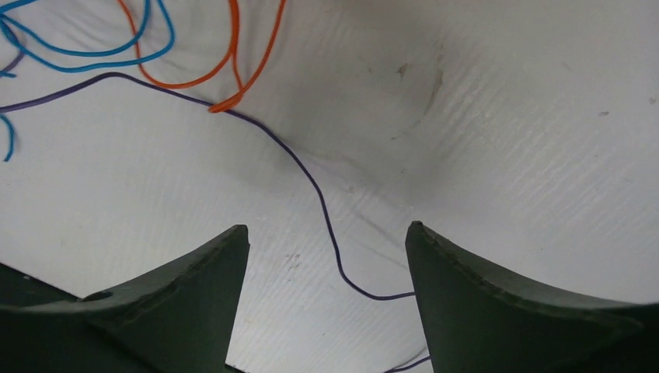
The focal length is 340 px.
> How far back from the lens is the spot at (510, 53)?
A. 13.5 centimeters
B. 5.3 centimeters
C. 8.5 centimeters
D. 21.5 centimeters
A
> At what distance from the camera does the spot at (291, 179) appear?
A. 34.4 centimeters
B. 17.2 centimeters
B
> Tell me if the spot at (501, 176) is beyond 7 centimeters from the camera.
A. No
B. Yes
B
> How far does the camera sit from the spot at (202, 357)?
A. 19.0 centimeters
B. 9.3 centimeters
B
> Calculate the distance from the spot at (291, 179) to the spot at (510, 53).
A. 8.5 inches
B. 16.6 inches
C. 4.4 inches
C
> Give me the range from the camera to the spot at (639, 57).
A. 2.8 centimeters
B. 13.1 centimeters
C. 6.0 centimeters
B
